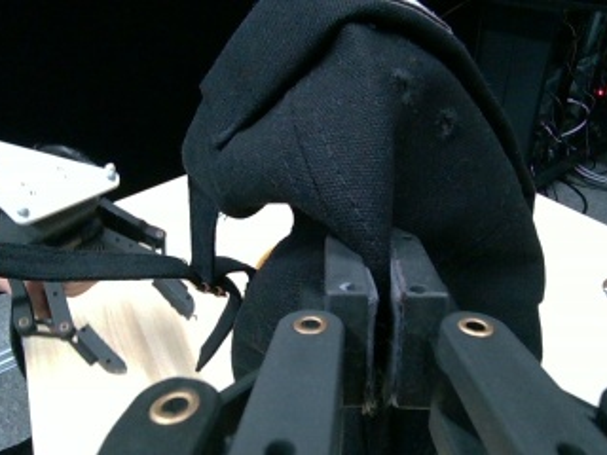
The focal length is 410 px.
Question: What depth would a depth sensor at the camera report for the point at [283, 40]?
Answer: 98 millimeters

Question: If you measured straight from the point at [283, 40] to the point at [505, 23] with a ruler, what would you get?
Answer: 1436 millimeters

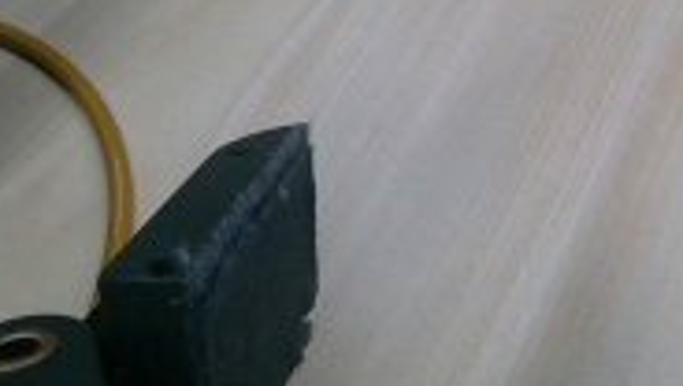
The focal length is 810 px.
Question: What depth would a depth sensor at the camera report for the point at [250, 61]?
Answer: 219 millimeters

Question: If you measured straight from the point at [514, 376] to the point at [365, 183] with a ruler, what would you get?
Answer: 58 millimeters

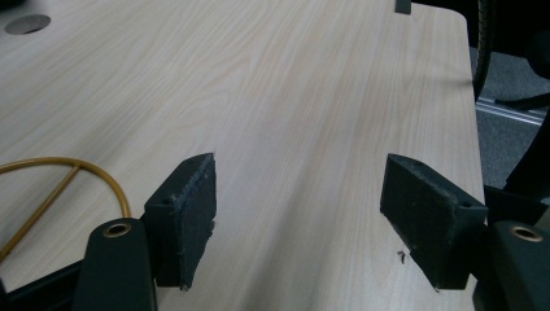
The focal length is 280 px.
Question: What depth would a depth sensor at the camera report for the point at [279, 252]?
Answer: 186 millimeters

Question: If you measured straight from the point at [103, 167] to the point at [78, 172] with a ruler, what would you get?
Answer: 18 millimeters

